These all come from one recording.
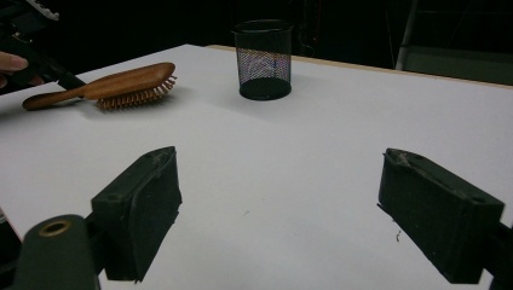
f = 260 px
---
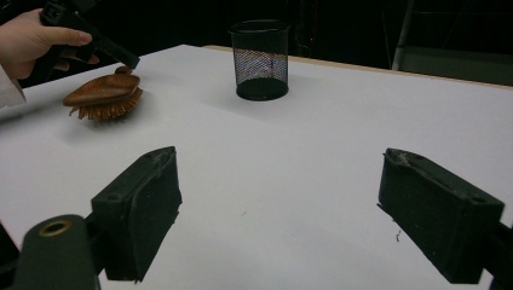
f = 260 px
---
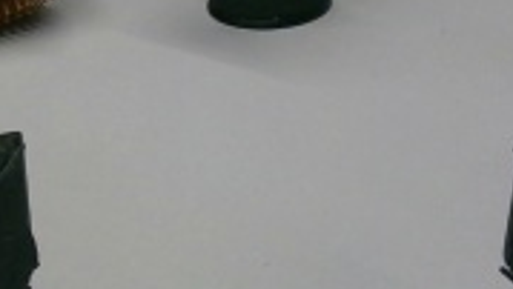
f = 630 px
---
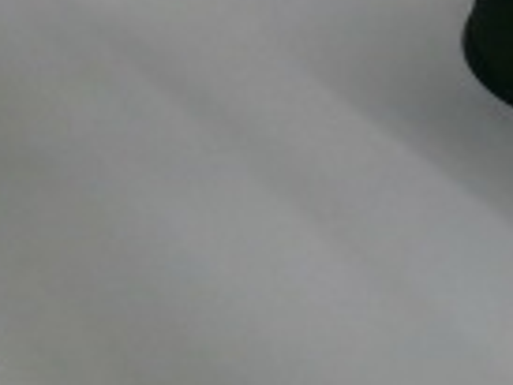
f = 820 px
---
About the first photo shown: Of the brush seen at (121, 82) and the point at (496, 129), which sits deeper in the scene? The brush seen at (121, 82).
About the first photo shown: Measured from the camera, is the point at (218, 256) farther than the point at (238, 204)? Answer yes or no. No.
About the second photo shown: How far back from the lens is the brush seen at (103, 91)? 0.329 m.
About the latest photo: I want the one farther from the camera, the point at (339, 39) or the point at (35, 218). The point at (339, 39).
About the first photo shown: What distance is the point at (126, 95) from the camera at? 0.386 m.
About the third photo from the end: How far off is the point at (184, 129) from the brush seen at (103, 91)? 0.114 m.
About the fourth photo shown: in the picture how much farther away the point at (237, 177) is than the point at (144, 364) 0.045 m.
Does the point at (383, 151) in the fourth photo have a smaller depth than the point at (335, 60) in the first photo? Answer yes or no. Yes.
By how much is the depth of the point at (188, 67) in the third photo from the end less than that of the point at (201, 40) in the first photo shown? 1.103 m.
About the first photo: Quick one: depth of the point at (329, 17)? 1.848 m.
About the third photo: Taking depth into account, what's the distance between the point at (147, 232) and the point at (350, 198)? 0.081 m.
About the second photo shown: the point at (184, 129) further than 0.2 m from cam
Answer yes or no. Yes.
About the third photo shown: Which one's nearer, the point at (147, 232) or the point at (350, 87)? The point at (147, 232).
